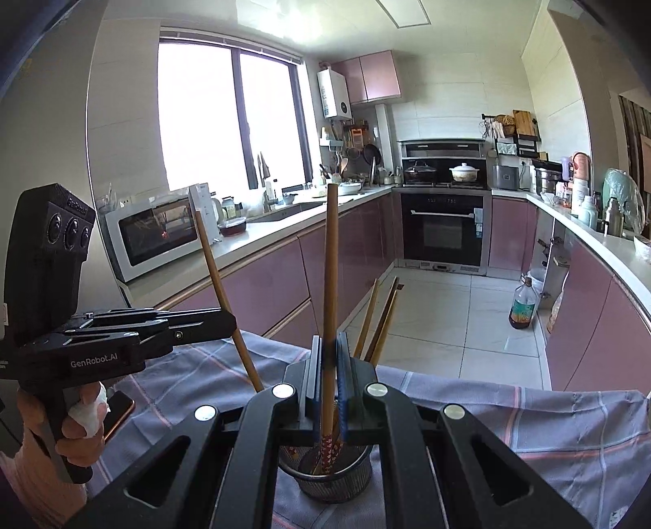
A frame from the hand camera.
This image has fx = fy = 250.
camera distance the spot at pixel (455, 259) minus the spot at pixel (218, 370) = 1.728 metres
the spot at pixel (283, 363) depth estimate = 0.387 metres
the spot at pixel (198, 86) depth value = 1.083 metres
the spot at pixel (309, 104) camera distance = 1.926 metres
